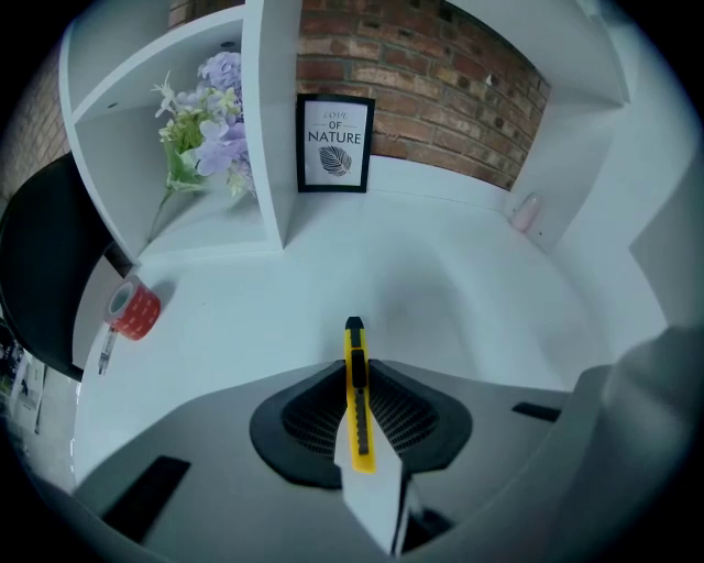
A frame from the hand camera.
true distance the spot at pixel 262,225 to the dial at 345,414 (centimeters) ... Not found.
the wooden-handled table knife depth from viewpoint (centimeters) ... Not found.
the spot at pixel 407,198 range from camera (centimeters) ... 36
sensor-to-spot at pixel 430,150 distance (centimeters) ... 37
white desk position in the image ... 463,287
